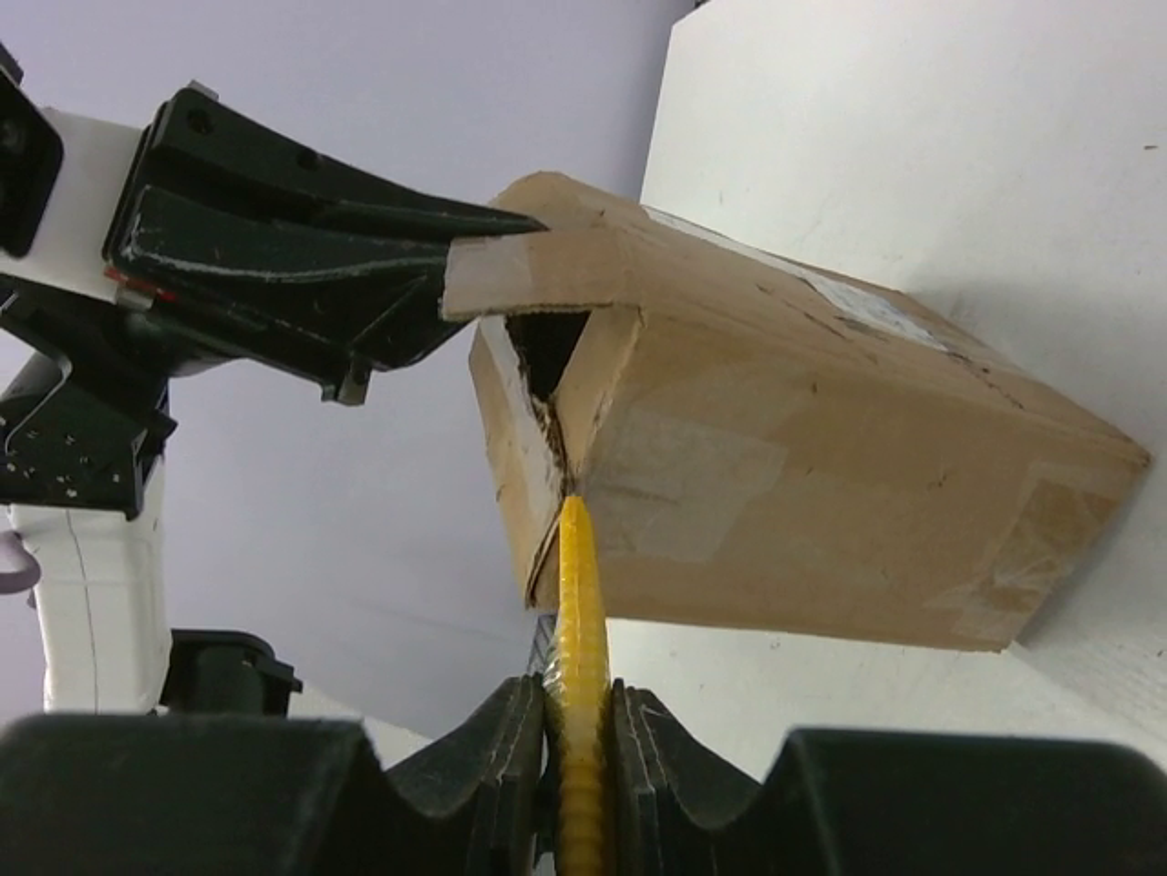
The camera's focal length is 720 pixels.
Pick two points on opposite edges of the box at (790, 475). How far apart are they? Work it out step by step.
Real size ≈ 25.3 cm
Edges: (470, 363), (1067, 572)
Size in the image = sqrt((1067 - 470)^2 + (572 - 363)^2) = 633 px
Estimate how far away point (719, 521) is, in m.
0.228
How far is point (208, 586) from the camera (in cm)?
81.6
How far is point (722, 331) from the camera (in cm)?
19.6
